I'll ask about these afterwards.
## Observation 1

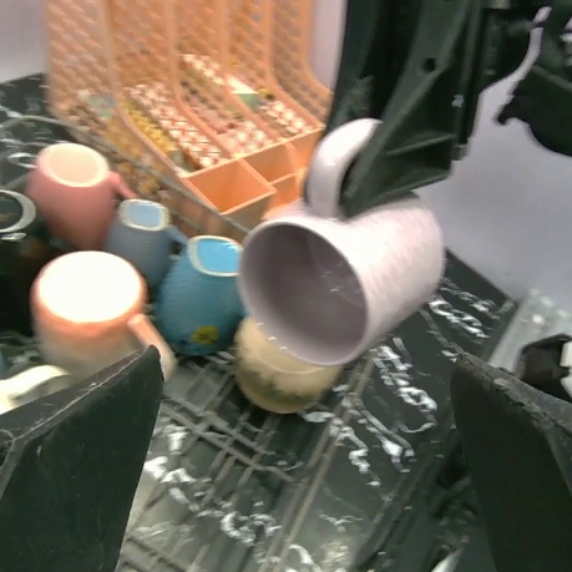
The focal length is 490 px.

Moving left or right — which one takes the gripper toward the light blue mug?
left
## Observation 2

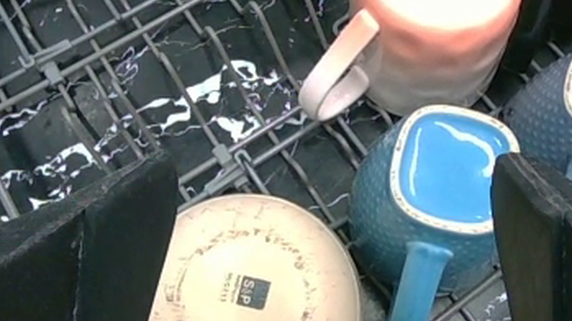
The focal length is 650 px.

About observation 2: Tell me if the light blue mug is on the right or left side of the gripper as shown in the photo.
right
